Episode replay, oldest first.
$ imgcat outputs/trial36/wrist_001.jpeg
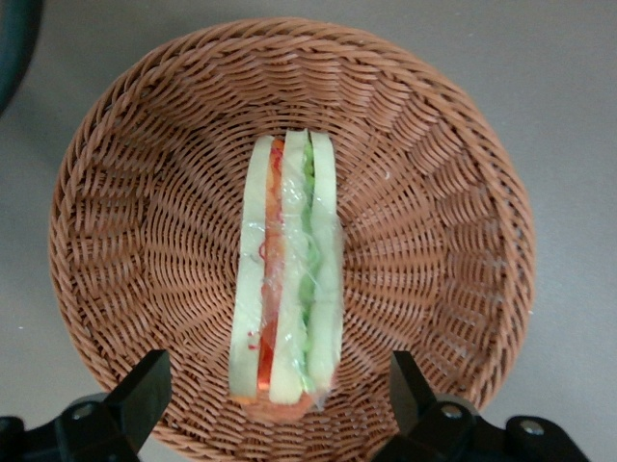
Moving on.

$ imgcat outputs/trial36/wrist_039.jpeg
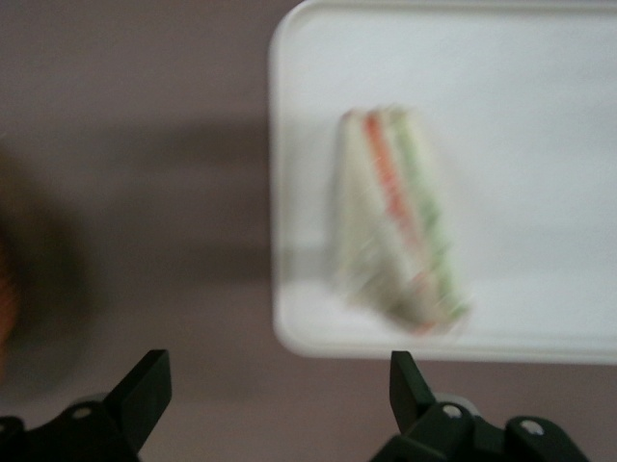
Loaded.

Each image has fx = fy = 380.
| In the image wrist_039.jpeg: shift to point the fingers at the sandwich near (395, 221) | Right 2.4 inches, then up 2.0 inches. |
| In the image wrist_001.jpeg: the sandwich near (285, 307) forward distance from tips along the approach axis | 0.3 inches. |
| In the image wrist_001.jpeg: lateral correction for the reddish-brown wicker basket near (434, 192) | Right. |
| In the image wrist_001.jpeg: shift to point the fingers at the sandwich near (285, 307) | Right 0.0 inches, then up 0.7 inches. |
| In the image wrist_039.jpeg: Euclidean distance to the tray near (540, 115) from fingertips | 9.4 inches. |
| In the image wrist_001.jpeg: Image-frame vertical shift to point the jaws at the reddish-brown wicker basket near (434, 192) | Up. |
